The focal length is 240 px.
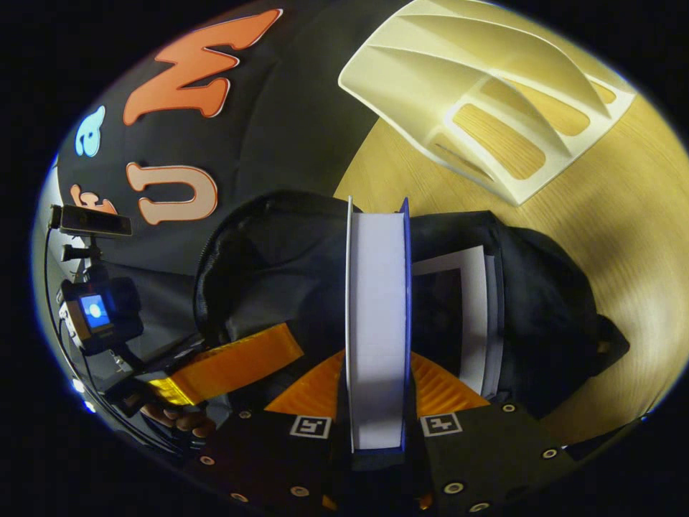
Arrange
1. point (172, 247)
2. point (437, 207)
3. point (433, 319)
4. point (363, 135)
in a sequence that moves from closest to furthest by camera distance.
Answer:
1. point (433, 319)
2. point (437, 207)
3. point (363, 135)
4. point (172, 247)

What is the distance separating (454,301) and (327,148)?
0.541 meters

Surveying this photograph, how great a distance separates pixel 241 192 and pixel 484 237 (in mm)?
644

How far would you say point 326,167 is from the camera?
61.6 centimetres

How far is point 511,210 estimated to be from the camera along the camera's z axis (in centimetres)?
18.1

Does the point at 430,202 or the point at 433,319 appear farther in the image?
the point at 430,202

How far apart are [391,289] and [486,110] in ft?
0.958

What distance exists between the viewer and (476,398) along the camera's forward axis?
0.071m

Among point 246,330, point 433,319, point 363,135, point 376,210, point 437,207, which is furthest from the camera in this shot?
point 363,135

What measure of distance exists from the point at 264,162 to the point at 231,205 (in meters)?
0.209

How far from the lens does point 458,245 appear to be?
8.48 inches

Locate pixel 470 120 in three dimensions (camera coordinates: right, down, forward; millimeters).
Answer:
(161, -215, 222)

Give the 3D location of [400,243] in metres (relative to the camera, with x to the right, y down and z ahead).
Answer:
(0.030, -0.009, 0.123)

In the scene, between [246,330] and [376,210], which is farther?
[376,210]

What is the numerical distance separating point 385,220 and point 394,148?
356 millimetres

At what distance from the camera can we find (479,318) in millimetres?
171

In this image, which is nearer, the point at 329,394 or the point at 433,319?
the point at 329,394

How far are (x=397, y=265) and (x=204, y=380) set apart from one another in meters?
0.135

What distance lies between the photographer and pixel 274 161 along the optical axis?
0.549 m

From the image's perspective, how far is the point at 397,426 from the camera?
9.3cm

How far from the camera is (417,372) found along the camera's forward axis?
107mm

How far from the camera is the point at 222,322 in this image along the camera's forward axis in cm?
13.3

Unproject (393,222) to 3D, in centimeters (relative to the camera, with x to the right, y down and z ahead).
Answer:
(2.7, -2.3, 12.6)
